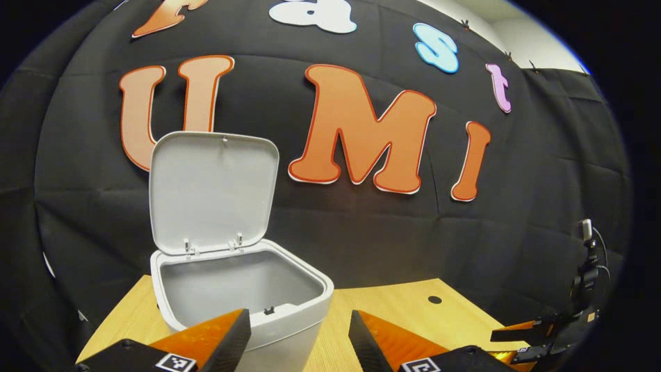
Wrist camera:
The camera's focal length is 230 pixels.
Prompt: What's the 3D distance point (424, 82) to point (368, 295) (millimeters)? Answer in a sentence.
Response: I'd say 765 millimeters.

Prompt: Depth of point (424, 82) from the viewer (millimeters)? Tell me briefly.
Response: About 522 millimeters from the camera.

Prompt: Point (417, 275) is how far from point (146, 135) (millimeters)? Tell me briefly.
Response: Somewhere around 988 millimeters.

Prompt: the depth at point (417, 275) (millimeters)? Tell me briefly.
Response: Somewhere near 746 millimeters.

